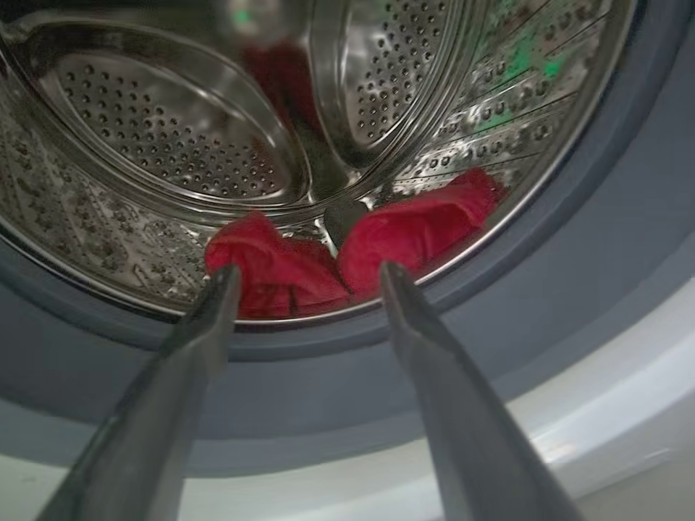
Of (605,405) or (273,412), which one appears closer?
(273,412)

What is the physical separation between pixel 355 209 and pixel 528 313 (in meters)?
0.34

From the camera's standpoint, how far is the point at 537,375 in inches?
8.01

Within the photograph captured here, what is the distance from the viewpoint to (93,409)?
0.454 feet

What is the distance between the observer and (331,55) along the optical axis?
431 mm

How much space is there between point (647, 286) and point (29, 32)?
1.741 ft

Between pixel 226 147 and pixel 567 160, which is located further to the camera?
pixel 226 147

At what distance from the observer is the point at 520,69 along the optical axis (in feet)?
1.16

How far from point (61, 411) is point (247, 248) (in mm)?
145

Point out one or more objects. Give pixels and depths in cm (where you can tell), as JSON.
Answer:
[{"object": "grey rubber seal", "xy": [646, 216], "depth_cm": 16.5}, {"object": "perforated steel drum", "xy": [161, 137], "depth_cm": 43.2}, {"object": "washing machine", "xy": [691, 376]}]

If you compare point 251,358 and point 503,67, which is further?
point 503,67

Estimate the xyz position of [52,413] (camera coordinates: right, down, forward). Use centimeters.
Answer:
(-11.4, 6.0, 12.7)

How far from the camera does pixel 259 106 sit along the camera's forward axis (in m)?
0.44

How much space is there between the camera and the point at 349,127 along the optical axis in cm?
49.6

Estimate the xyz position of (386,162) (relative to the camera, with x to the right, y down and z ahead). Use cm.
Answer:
(5.7, -14.5, 53.0)

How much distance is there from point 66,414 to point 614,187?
0.26 meters

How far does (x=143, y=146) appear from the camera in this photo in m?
0.43

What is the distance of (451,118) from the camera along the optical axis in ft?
1.52
